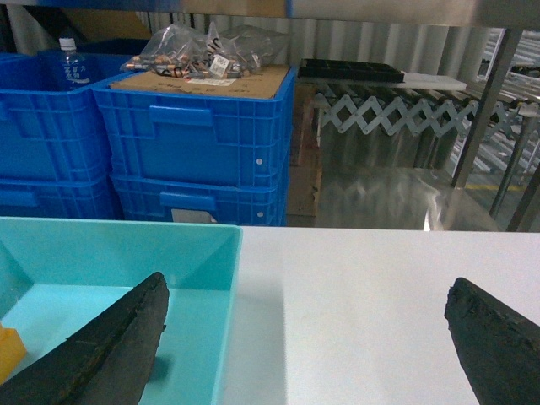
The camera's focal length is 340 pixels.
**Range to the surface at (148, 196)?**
Around 648 millimeters.

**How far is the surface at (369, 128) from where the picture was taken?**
Around 1487 millimeters.

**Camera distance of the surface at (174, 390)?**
Around 330 millimeters.

